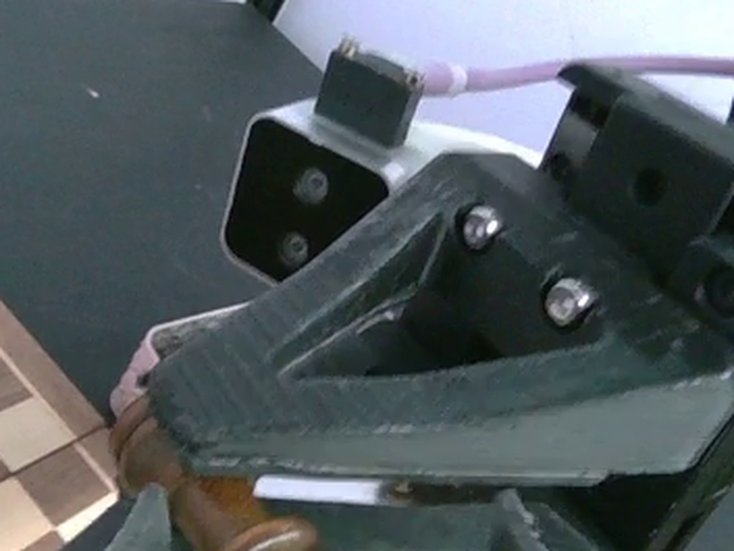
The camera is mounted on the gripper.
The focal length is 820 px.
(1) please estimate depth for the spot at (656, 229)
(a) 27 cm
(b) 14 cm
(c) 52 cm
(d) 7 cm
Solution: (b) 14 cm
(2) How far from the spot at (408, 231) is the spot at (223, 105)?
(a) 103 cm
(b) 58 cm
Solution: (b) 58 cm
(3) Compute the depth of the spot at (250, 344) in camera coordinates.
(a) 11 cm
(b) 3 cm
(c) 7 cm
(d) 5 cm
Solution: (a) 11 cm
